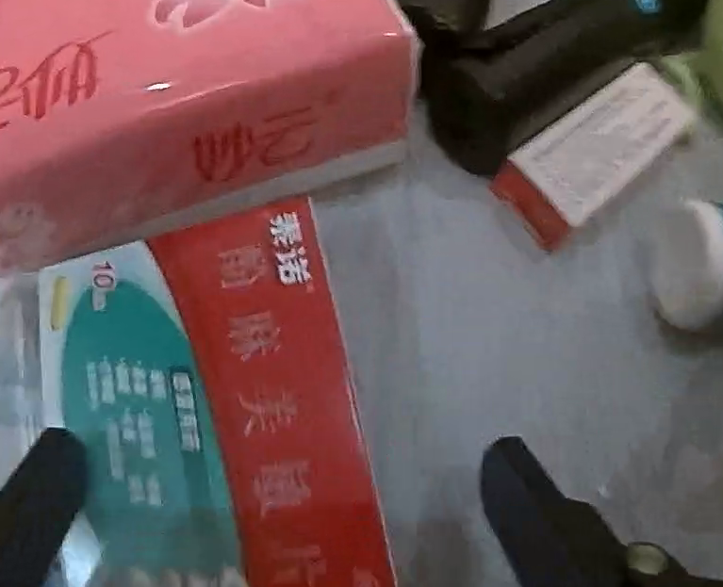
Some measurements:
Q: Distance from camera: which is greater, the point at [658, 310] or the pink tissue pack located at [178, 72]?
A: The point at [658, 310].
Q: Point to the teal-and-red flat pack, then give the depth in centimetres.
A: [225, 430], 11 centimetres
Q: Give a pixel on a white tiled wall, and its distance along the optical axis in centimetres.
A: No white tiled wall visible.
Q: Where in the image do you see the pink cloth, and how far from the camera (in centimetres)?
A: No pink cloth in this image.
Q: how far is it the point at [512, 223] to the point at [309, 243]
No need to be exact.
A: 6 centimetres.
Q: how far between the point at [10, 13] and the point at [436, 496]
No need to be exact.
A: 16 centimetres.
